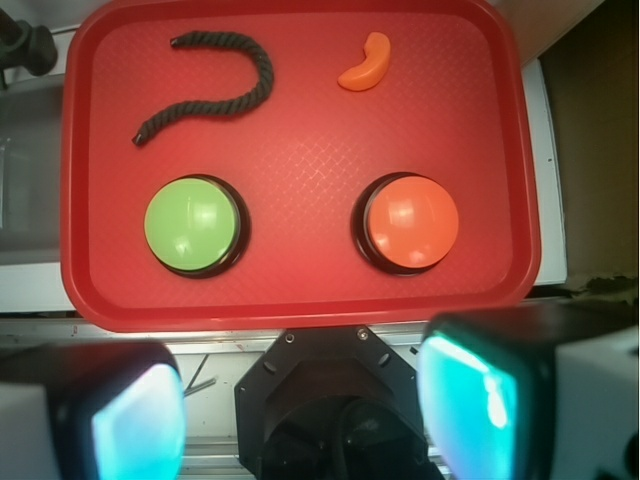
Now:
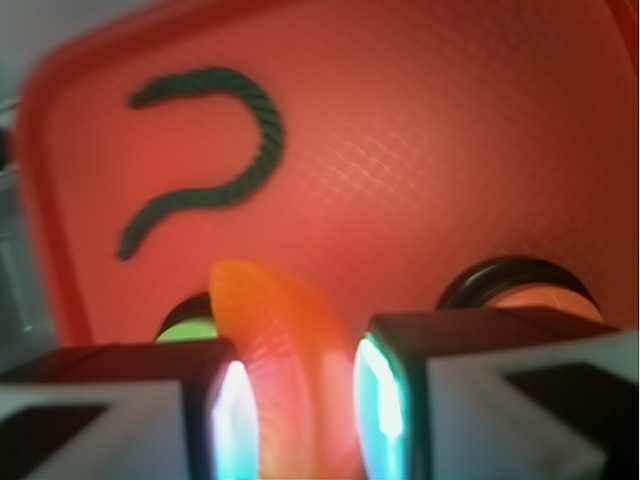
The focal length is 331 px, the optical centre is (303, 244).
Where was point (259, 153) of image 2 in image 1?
[257, 86]
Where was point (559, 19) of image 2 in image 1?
[446, 45]
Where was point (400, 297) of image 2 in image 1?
[335, 193]
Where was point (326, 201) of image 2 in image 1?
[295, 125]
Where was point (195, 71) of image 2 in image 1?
[222, 32]
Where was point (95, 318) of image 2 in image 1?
[97, 191]
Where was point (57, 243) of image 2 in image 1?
[82, 128]
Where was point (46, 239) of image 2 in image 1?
[74, 123]
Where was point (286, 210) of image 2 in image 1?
[267, 127]
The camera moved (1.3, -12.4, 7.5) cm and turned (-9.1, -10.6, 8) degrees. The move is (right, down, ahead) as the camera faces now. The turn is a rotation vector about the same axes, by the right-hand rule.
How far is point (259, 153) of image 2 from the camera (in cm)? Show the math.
Match in image 1: (257, 86)
Lens distortion: small
Corrected for the turn = (257, 86) rotated by (9.1, 10.6, -8) degrees = (290, 23)
Shift in y = 23 - 153 = -130 px
Pixels from centre = 23 - 244 = -221 px
Depth = (focal length · move down - pixels from centre · move ahead) / shift = (331 · (-12.4) - (-221) · 7.5) / (-130) = (-4104.4 - (-1657.5)) / (-130) = -2446.9 / (-130) = 18.8 cm
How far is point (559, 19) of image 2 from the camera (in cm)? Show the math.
Match in image 1: (446, 45)
Lens distortion: too large to triangulate
Depth ≈ 15.7 cm
